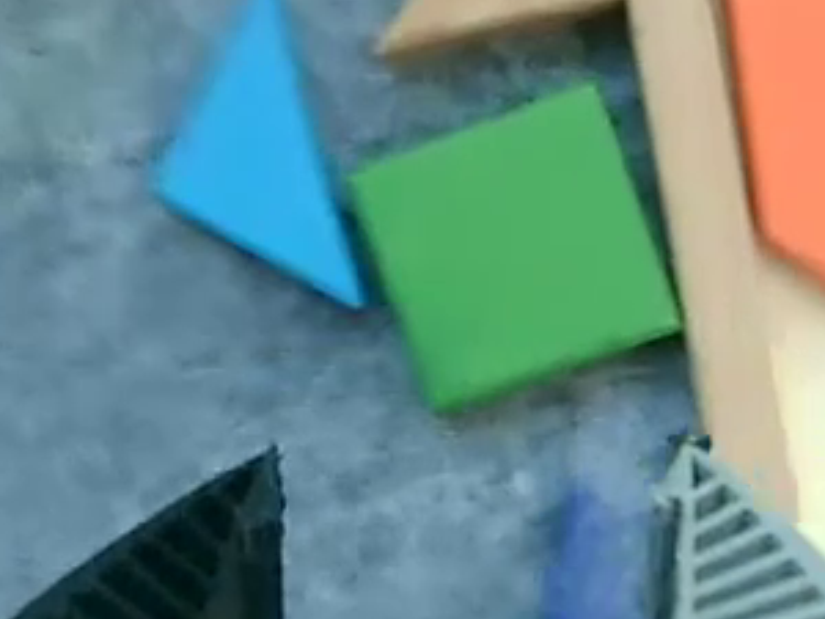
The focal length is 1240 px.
Give me the width of the green square, please. (Unit: millimetres) Format: JSON
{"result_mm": 35}

What's the range from the camera to the light blue triangle at [243, 171]? (Unit: millimetres) Format: JSON
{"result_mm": 173}

what depth is the green square at
(Unit: millimetres) Format: JSON
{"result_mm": 166}

